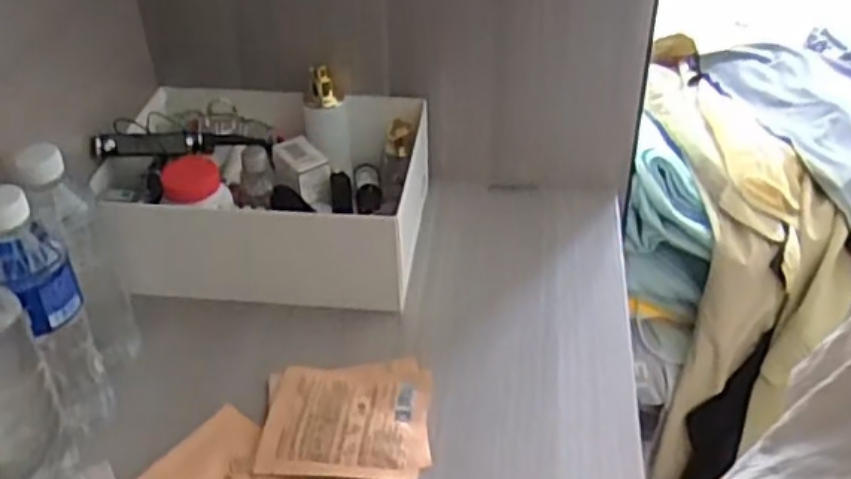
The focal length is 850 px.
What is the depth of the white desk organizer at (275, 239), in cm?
84.8
